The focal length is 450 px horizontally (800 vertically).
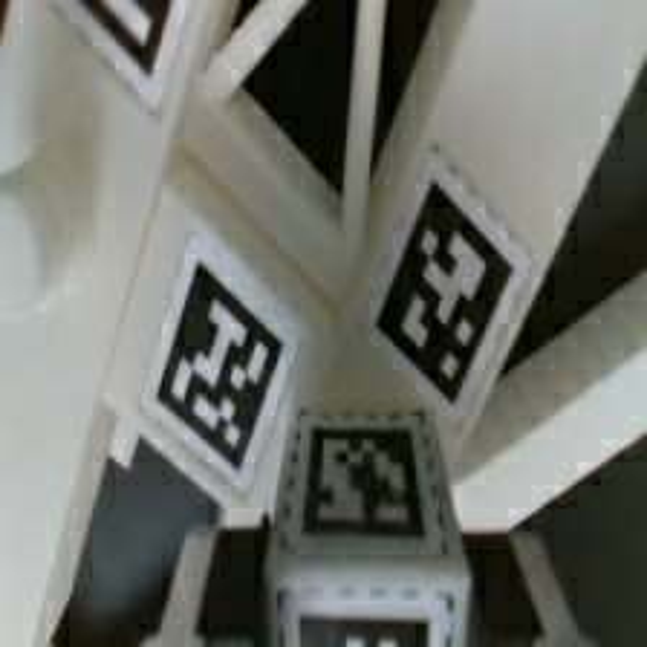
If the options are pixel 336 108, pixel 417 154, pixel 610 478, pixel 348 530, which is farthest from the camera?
pixel 610 478

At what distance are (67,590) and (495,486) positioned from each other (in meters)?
0.156

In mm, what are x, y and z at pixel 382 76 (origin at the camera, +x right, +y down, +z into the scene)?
(21, -53, 179)

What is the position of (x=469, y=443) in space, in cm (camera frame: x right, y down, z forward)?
(6.1, 3.0, 19.7)

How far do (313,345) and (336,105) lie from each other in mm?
97

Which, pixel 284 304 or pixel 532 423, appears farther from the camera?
pixel 532 423

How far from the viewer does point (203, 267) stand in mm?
94

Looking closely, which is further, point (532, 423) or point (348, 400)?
point (532, 423)

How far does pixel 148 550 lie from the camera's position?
223 millimetres

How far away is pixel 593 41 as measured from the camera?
0.085 meters

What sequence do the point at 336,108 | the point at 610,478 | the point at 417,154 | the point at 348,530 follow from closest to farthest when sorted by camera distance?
1. the point at 348,530
2. the point at 417,154
3. the point at 336,108
4. the point at 610,478

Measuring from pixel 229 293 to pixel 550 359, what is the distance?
15.7cm

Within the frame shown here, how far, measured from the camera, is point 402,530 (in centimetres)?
6.8

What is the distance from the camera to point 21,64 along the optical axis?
0.085 m

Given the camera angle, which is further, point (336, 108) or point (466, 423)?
point (336, 108)

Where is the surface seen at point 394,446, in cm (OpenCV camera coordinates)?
(1.2, 1.3, 8.1)

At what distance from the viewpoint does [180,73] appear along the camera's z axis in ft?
0.283

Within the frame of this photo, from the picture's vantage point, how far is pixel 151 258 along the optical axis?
0.305ft

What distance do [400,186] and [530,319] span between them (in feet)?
0.434

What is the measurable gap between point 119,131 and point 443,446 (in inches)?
3.00

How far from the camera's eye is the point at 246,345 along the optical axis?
0.097 meters

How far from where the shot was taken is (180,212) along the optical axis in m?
0.091
